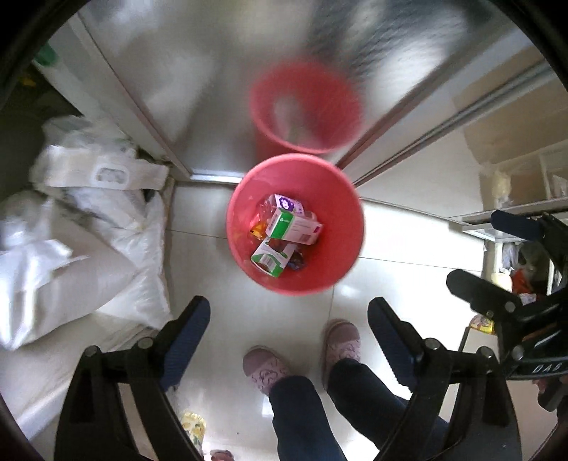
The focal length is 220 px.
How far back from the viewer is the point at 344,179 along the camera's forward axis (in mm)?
299

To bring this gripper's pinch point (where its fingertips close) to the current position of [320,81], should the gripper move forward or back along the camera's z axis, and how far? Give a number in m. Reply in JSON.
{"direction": "forward", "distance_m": 0.026}

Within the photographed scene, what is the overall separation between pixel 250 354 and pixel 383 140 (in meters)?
0.48

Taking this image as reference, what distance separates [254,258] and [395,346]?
0.864 ft

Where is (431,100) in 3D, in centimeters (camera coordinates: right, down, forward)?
(13.8, -13.1, 14.0)

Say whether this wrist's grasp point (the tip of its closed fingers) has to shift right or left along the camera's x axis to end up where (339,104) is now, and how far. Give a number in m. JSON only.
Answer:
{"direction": "right", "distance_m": 0.055}

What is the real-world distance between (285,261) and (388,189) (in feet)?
0.89

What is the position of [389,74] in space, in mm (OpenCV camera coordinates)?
(88, -140, 130)

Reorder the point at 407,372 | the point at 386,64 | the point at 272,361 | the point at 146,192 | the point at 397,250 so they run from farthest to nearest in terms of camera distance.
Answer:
the point at 397,250 > the point at 272,361 > the point at 146,192 > the point at 386,64 > the point at 407,372

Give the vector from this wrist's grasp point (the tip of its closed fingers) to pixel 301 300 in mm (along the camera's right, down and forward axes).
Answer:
(36, 110, 352)

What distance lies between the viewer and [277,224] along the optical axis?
1.105ft

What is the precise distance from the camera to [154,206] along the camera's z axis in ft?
1.12

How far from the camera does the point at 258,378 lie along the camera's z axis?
0.39m

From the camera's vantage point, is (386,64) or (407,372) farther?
(386,64)

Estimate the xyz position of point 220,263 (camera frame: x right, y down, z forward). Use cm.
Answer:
(-14.3, 5.6, 45.4)

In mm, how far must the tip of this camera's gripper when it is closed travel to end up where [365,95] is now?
191

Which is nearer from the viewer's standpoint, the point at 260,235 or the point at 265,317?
the point at 260,235

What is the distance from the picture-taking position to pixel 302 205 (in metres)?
0.39

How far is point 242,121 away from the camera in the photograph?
0.781 ft

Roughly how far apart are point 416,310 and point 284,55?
0.68 meters

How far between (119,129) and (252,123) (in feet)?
0.65

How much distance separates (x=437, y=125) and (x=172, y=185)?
483mm

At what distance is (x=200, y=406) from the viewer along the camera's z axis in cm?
41.7

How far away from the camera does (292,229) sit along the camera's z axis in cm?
35.0

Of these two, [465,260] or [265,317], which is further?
[465,260]

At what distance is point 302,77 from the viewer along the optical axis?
0.505 feet

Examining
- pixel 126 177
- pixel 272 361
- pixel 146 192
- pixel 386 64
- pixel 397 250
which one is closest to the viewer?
pixel 386 64
